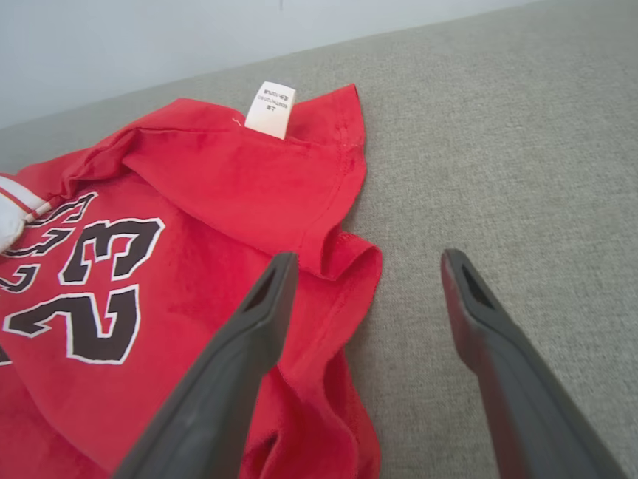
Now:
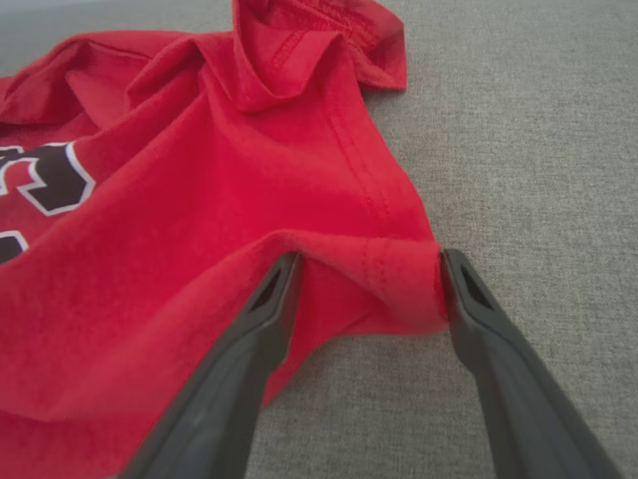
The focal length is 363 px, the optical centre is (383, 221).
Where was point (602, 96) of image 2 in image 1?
[496, 90]
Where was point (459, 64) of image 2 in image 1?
[395, 89]
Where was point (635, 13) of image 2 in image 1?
[522, 29]
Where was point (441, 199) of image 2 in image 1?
[389, 174]
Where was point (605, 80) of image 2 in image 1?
[498, 80]
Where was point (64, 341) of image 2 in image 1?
[156, 292]
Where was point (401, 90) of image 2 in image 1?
[356, 113]
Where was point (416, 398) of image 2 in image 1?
[383, 291]
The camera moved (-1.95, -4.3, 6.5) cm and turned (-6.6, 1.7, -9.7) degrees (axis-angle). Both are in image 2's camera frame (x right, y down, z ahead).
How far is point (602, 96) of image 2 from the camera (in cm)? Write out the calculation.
Same point in image 1: (496, 90)
Lens distortion: small
Without the rotation = (496, 90) rotated by (6.6, -1.7, 9.7) degrees = (514, 64)
Parallax in x = 514 - 602 = -88 px
Pixels from centre = 514 - 383 = 131 px
Depth = (focal length * move right - pixels from centre * move ahead) / parallax = (363 * (-1.95) - 131 * 6.5) / (-88) = (-707.85 - 851.5) / (-88) = -1559.35 / (-88) = 17.7 cm
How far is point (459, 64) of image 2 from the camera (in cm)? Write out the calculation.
Same point in image 1: (395, 89)
Lens distortion: small
Without the rotation = (395, 89) rotated by (6.6, -1.7, 9.7) degrees = (411, 43)
Parallax in x = 411 - 459 = -48 px
Pixels from centre = 411 - 383 = 28 px
Depth = (focal length * move right - pixels from centre * move ahead) / parallax = (363 * (-1.95) - 28 * 6.5) / (-48) = (-707.85 - 182) / (-48) = -889.85 / (-48) = 18.5 cm
